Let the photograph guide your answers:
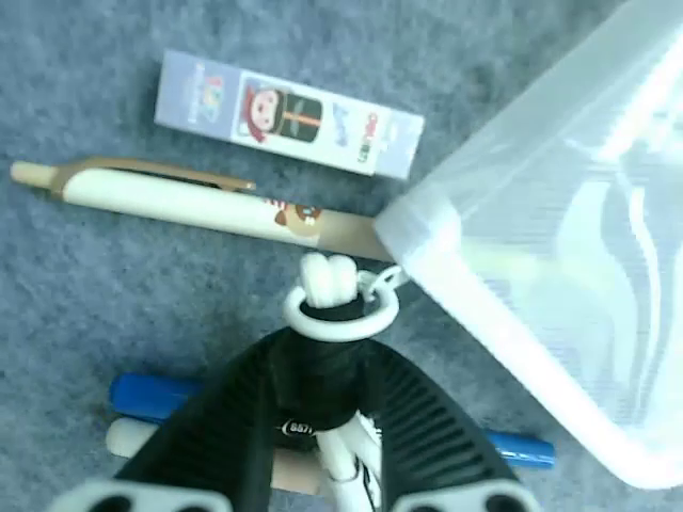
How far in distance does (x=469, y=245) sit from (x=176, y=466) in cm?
9.5

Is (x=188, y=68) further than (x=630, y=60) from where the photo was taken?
No

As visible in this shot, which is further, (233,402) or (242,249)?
(242,249)

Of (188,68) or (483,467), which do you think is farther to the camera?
(188,68)

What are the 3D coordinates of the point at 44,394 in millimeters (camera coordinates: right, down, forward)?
(-94, 42, 147)

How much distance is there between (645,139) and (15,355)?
0.19m

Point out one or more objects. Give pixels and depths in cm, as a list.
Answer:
- small printed eraser box (287, 113): 11.0 cm
- blue pen (151, 393): 13.8 cm
- pouch (555, 256): 14.3 cm
- white pen (131, 435): 14.3 cm
- cream pen (191, 198): 12.4 cm

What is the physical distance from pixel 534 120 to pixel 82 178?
118 millimetres

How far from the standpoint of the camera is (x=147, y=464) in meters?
0.08

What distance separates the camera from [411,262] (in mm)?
130

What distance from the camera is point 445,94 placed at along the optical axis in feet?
0.42

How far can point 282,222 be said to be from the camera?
126 mm

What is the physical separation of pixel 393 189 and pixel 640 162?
71 mm

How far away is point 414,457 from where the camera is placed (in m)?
0.09

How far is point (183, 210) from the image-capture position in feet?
0.41

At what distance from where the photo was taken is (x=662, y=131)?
134mm

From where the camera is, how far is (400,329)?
0.482ft

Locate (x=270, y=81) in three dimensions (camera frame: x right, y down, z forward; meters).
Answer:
(-0.019, -0.039, 0.108)
